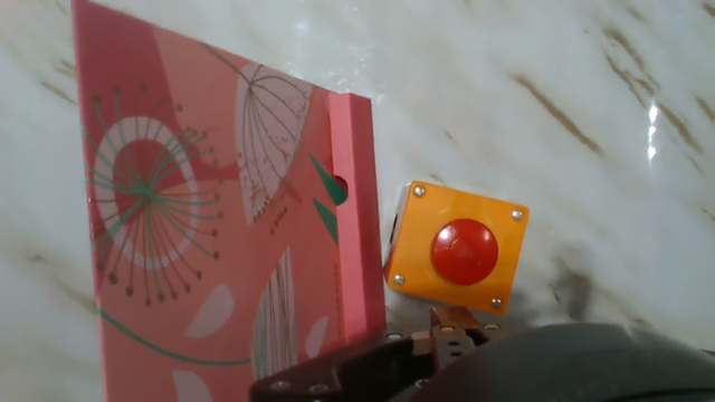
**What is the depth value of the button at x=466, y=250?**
30.3 cm

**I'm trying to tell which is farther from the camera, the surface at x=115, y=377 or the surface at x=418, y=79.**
the surface at x=418, y=79

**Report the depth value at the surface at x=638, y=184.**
38.9 cm

